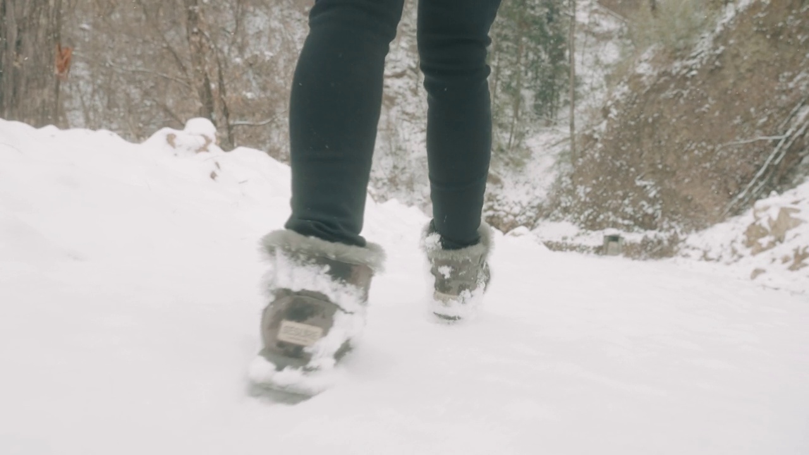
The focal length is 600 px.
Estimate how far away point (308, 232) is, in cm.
82.7
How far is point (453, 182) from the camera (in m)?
0.997
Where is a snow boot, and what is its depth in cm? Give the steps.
Pixel: (311, 309)
Opposite edges: (285, 390), (334, 242)
Size in pixels = sqrt((334 - 285)^2 + (390 - 242)^2) = 156 px
Real size ≈ 21.0 cm
Depth = focal length * real size / size in pixels = 600 * 21.0 / 156 = 80.8 cm
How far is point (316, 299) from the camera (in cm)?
81.1
